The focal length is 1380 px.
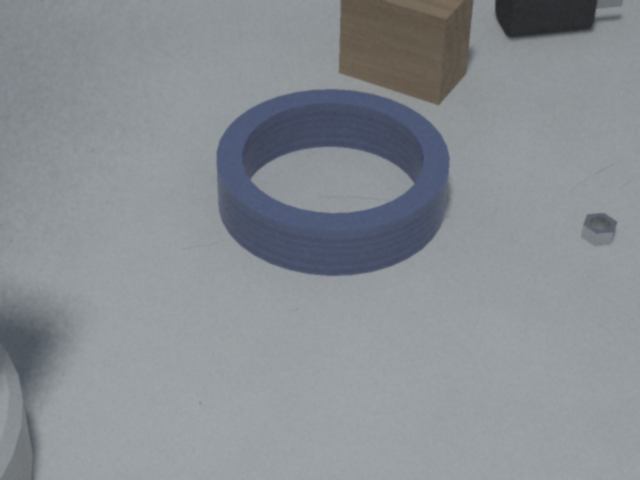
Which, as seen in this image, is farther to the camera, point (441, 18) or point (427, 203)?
point (441, 18)

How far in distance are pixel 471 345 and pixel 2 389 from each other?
6.97 inches

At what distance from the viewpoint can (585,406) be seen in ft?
1.650

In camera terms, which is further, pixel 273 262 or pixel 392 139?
pixel 392 139

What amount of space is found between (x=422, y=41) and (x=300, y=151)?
0.076 meters

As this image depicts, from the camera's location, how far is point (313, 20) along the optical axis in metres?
0.702

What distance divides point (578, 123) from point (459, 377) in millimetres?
176

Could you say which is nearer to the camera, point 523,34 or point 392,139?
point 392,139

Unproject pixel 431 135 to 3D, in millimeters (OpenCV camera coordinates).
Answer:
(47, -45, 588)

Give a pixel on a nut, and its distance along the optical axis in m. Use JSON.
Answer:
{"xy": [599, 229], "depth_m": 0.579}

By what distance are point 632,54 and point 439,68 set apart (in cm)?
11.2

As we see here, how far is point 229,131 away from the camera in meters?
0.588

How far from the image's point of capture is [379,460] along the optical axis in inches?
18.97

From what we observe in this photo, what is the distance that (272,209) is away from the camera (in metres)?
0.548

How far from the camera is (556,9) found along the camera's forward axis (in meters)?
0.681

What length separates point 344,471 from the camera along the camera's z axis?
0.478 m

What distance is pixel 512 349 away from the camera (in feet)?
1.721

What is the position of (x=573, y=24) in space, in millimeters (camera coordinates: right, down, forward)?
(127, -108, 689)
